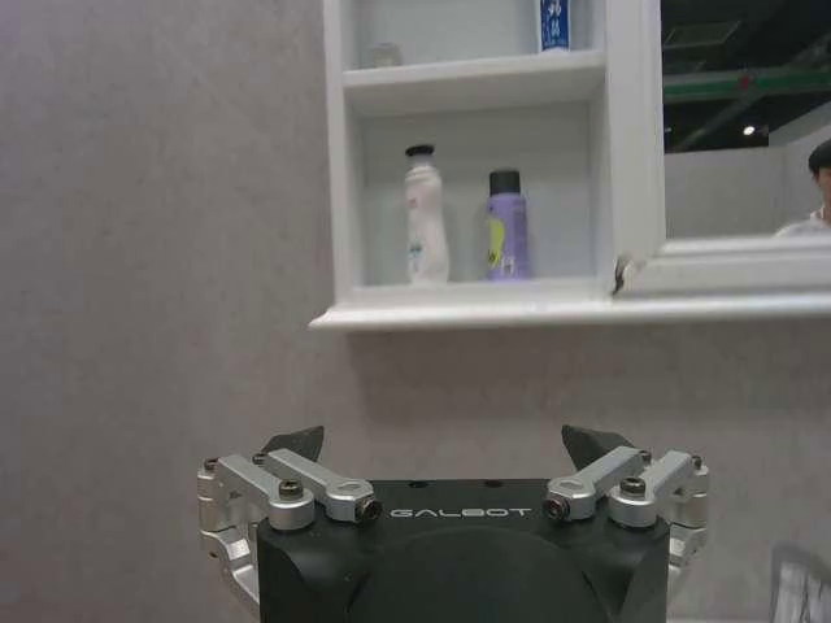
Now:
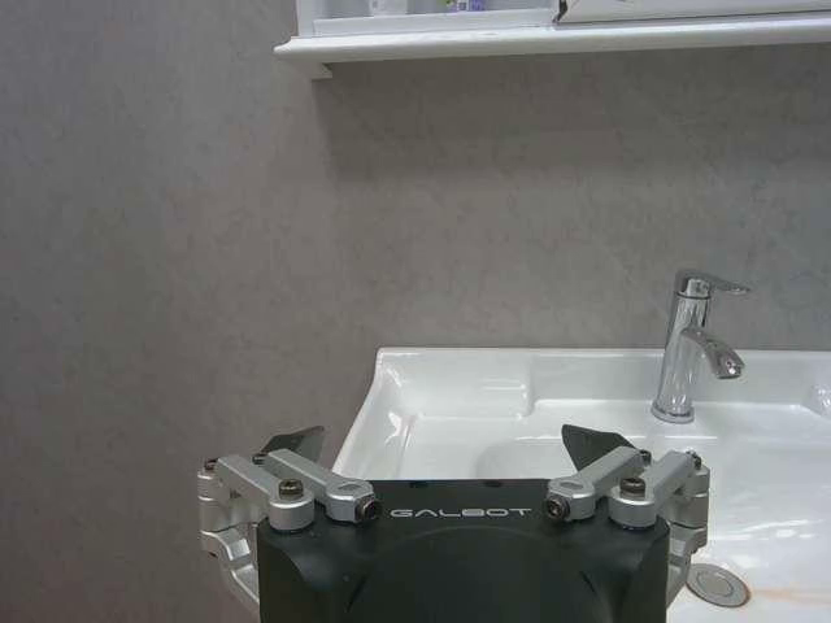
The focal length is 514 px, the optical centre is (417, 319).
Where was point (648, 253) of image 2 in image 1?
[726, 509]
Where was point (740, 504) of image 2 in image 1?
out of view
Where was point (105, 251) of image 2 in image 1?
[116, 495]
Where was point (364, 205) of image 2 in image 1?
[400, 454]
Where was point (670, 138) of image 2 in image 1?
[737, 384]
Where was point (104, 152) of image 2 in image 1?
[126, 393]
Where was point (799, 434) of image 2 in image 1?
out of view
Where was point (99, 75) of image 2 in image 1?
[130, 319]
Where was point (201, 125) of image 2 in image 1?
[229, 368]
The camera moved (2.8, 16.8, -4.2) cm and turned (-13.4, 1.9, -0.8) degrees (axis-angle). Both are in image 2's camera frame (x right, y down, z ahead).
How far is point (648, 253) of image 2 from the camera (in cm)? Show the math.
Match in image 1: (726, 509)
Lens distortion: small
Without the rotation = (726, 509) rotated by (13.4, -1.9, 0.8) degrees = (685, 383)
Disparity in y = 383 - 253 = 130 px
Pixels from centre = 383 - 319 = 64 px
Depth = (focal length * move down - pixels from centre * move ahead) / disparity = (514 * 16.8 - 64 * (-4.2)) / 130 = (8635.2 - (-268.8)) / 130 = 8904 / 130 = 68.5 cm
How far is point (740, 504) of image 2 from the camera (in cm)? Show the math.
Match in image 1: out of view, so can't triangulate
Depth by eye ~ 60.4 cm
